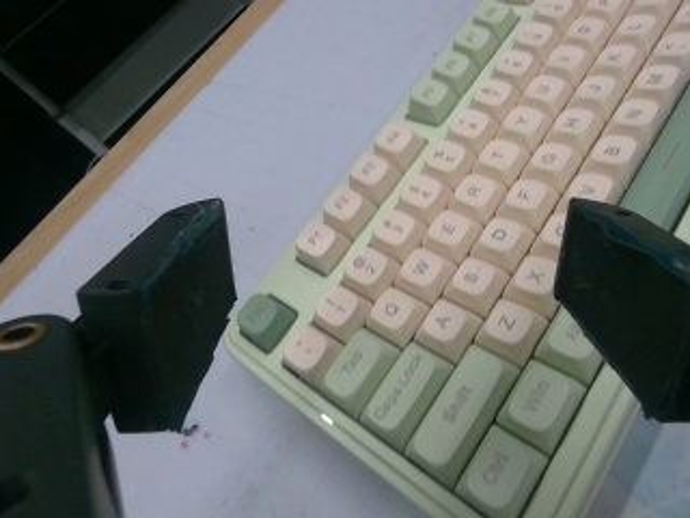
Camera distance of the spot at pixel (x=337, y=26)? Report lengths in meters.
0.360 meters
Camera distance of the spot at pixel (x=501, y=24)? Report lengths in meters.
0.219 meters
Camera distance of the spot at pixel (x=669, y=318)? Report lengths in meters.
0.073 meters
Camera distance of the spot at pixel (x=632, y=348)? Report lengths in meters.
0.081 meters
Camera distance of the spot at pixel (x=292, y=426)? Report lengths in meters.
0.194 meters
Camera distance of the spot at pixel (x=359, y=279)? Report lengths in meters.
0.175 meters
